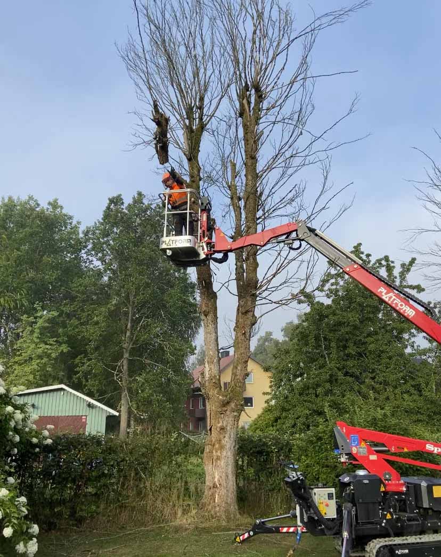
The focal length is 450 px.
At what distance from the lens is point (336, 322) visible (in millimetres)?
15164

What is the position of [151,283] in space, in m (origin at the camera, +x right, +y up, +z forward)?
(-4.52, -0.33, 29.41)

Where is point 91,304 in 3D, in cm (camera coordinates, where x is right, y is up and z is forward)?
(-864, -176, 3005)

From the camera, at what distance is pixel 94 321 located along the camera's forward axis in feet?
91.9

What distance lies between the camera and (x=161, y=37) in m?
9.36

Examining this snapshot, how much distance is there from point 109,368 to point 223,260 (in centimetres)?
2275

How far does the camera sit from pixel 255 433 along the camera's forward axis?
9.31m

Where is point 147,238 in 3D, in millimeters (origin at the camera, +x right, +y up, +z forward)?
(-4937, 2675, 30281)

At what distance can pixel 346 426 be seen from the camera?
5668mm

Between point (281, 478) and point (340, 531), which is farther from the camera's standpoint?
point (281, 478)

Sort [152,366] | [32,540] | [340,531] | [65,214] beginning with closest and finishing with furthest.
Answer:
[32,540] → [340,531] → [152,366] → [65,214]

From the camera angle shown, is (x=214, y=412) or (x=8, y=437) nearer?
(x=8, y=437)

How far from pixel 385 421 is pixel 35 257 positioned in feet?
100

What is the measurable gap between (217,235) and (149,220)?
24.1 m

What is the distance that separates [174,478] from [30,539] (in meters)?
4.05

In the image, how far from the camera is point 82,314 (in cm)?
2905

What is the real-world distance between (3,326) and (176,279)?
14.2m

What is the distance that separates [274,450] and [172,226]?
477 centimetres

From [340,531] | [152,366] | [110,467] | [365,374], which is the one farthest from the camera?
[152,366]

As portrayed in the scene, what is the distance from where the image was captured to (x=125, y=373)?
27.5m

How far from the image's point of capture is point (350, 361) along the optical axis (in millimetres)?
14609

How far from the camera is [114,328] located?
29312 mm

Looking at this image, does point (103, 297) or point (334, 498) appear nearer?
point (334, 498)
